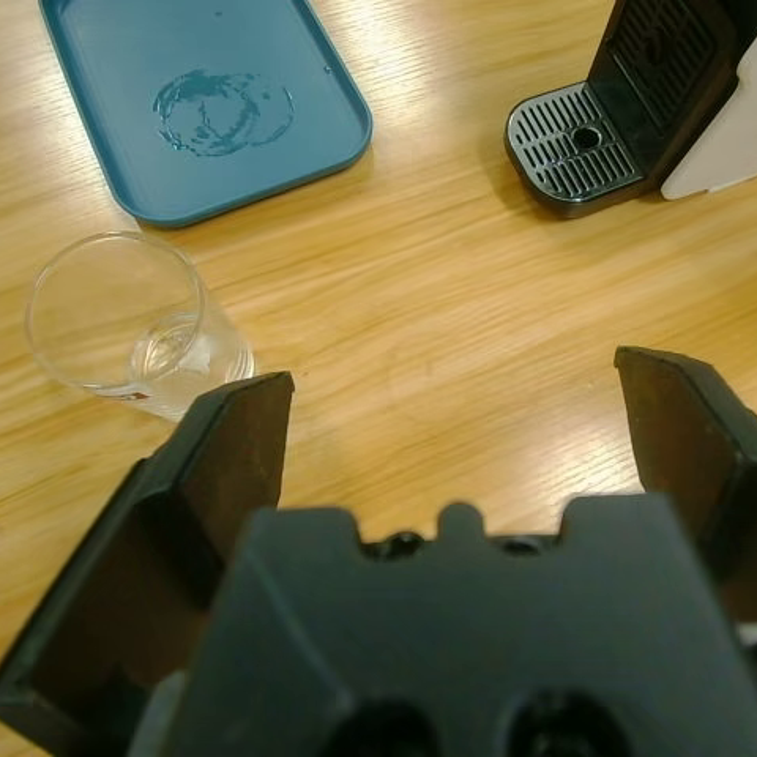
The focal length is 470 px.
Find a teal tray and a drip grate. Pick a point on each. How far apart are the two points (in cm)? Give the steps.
Teal tray: pixel (202, 111), depth ≈ 31.1 cm
Drip grate: pixel (579, 142), depth ≈ 31.1 cm
Offset in the image plane ≈ 25.2 cm
Depth offset = 31.1 − 31.1 = 0.0 cm
Straight-line distance = √(offset in the image plane² + depth offset²) = √(25.2² + 0.0²) = 25.2 cm
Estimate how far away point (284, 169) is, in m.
0.31
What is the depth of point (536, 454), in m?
0.29
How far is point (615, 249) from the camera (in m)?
0.33
